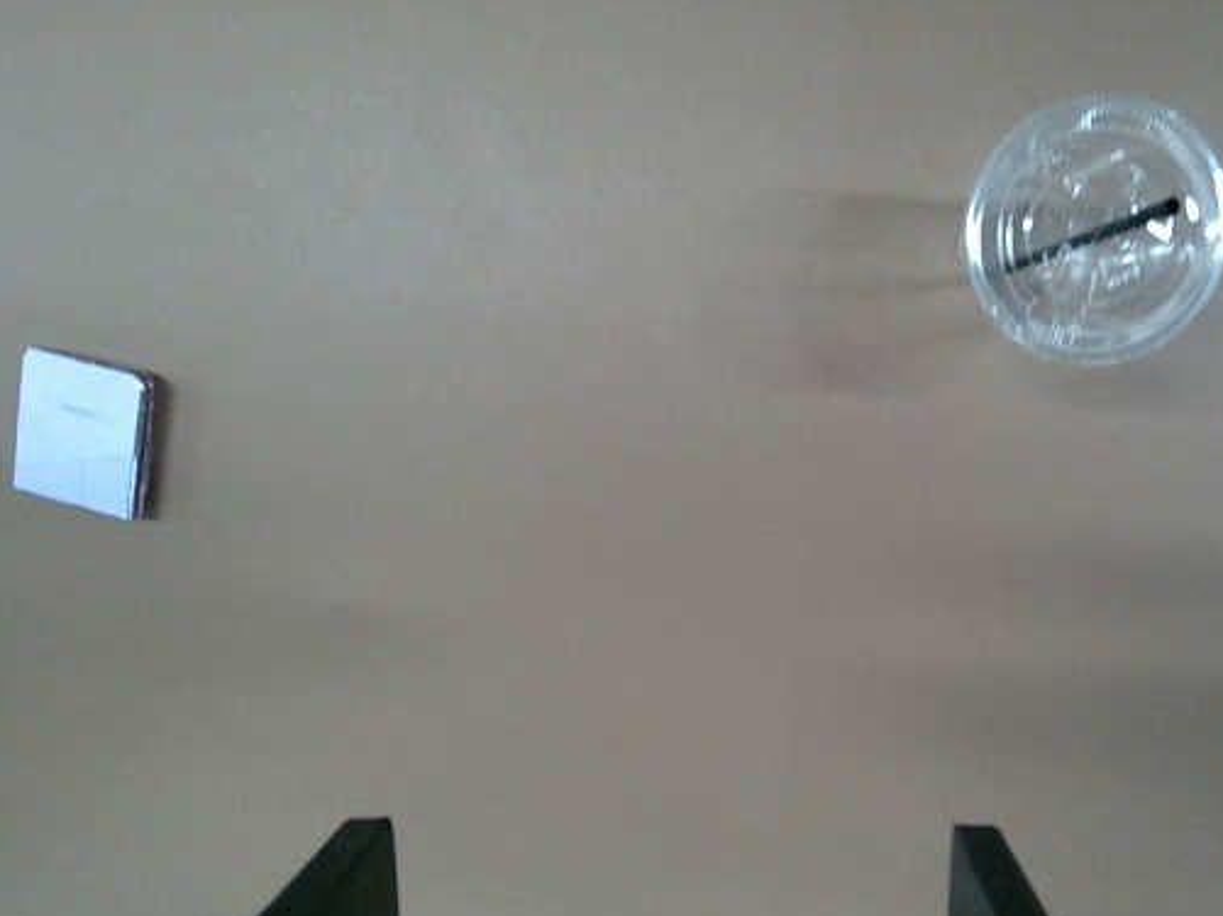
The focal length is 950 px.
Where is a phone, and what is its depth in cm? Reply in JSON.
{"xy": [81, 433], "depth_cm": 54.3}
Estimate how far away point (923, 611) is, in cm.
52.8
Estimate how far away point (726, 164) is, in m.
0.496
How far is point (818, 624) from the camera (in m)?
0.534
